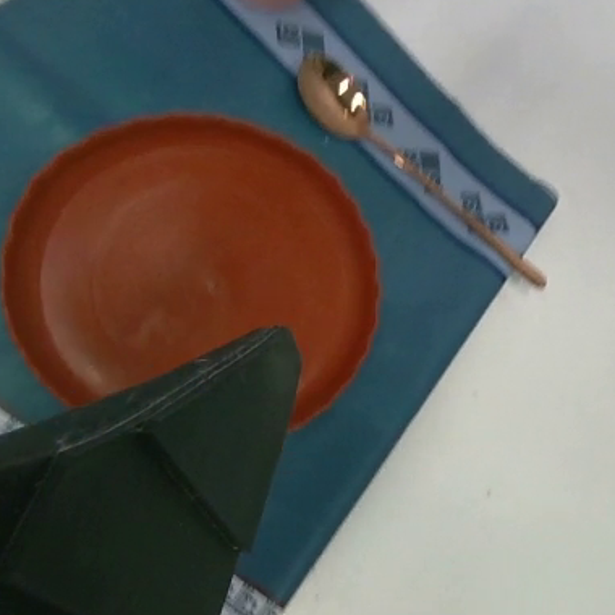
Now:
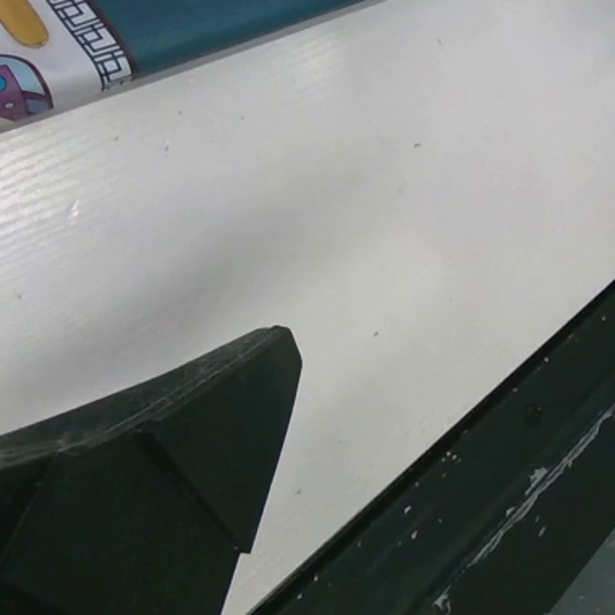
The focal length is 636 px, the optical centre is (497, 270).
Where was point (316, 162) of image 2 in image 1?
[422, 569]
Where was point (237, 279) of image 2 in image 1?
out of view
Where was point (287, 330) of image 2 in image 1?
on the gripper
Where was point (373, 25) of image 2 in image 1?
[422, 424]
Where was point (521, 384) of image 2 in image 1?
out of view
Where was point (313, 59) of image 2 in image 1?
[390, 486]
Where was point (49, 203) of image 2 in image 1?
out of view
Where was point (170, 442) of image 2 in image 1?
on the gripper
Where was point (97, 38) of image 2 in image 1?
[250, 607]
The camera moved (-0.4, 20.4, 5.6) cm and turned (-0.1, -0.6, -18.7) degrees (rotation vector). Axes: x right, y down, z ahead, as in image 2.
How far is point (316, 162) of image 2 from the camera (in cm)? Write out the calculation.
Match in image 1: (422, 569)
Lens distortion: small
Corrected for the turn = (422, 569) rotated by (0.1, 0.6, 18.7) degrees = (337, 528)
Disparity in y = 528 − 162 = 366 px
Pixels from centre = 528 − 270 = 258 px
Depth = (focal length × move down − pixels from centre × move ahead) ÷ disparity = (636 × 20.4 − 258 × 5.6) ÷ 366 = (12974.4 − 1444.8) ÷ 366 = 11529.6 ÷ 366 = 31.5 cm
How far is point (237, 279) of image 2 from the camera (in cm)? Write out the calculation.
Match in image 1: out of view, so can't triangulate
Estimated depth ≈ 28.7 cm
